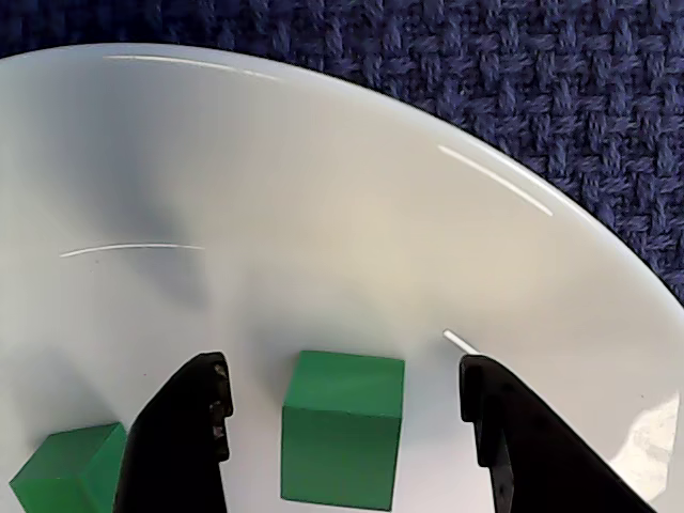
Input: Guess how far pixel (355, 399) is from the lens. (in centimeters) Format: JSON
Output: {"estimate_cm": 10}
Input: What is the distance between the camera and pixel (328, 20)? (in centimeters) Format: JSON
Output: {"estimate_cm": 9}
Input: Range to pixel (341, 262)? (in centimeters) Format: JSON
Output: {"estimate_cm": 11}
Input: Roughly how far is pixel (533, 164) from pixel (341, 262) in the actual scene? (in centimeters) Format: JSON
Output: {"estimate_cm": 4}
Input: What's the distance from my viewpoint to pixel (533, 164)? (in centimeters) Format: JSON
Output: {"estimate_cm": 10}
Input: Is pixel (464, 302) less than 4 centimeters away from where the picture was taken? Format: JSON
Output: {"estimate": false}
